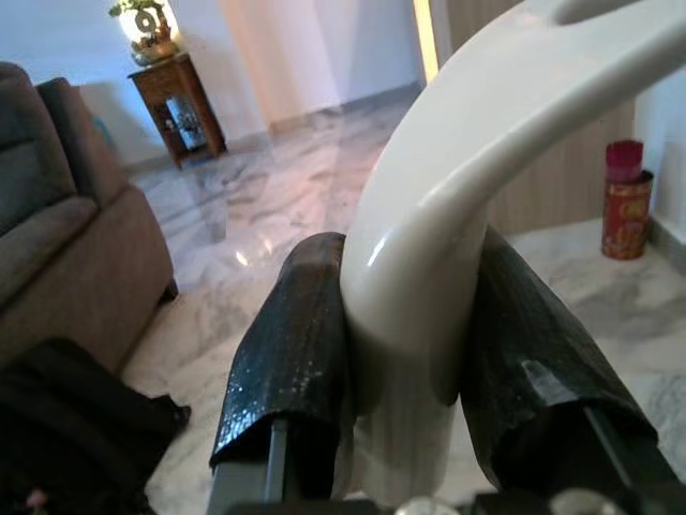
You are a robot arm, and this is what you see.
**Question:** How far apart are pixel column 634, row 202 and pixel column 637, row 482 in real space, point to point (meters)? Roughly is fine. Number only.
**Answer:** 1.22

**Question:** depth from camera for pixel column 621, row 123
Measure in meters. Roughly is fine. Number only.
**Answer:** 1.18

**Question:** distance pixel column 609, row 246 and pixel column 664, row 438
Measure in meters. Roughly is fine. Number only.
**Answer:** 0.53

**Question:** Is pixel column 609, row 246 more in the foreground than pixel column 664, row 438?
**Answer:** no

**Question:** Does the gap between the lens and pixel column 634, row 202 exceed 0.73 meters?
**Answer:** yes

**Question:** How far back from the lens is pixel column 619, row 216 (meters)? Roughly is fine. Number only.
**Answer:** 1.12

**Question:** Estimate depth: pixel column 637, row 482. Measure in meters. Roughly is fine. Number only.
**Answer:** 0.08

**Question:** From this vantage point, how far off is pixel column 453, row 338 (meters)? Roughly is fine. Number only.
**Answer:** 0.07

